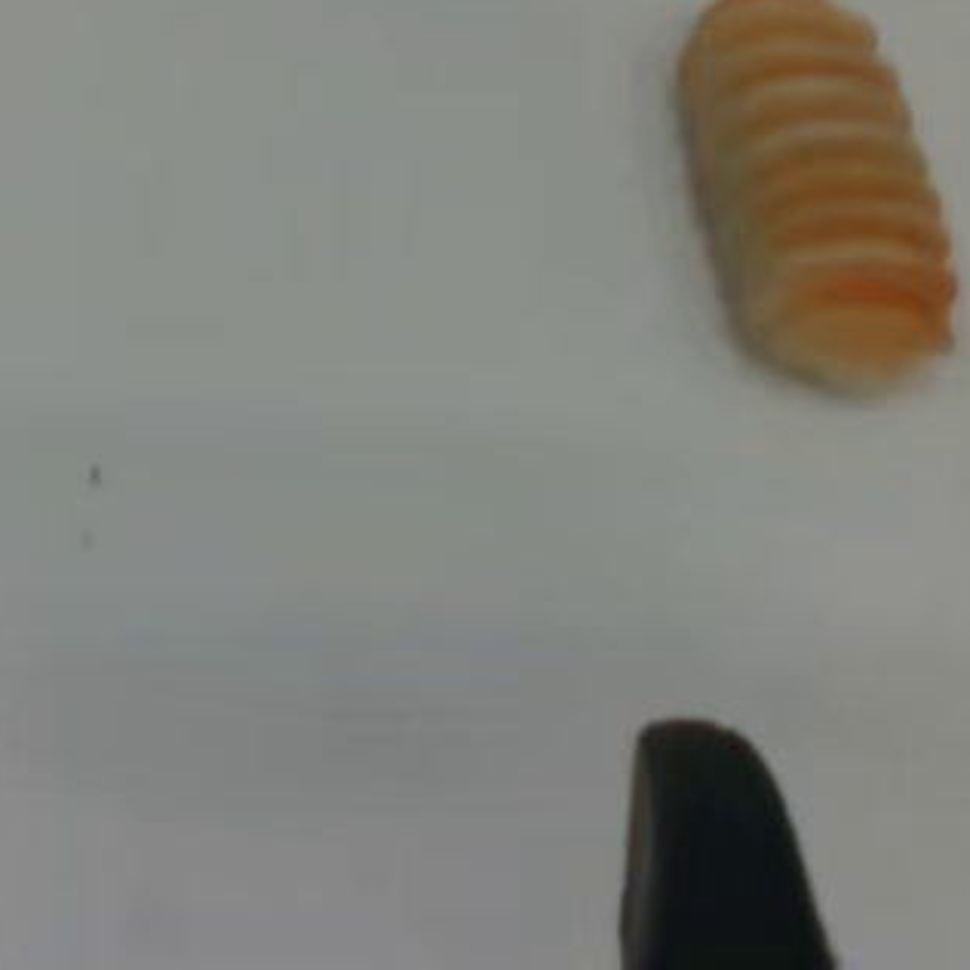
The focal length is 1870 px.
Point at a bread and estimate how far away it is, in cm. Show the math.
Pixel: (818, 197)
Edge pixels: (701, 217), (919, 154)
Size in pixels = sqrt((919 - 701)**2 + (217 - 154)**2) = 227 px
Physical size ~ 6.6 cm
Distance = focal length * physical size / size in pixels = 1870 * 6.6 / 227 = 54.4 cm
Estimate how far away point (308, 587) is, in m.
0.510
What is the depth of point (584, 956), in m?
0.453
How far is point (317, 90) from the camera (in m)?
0.615
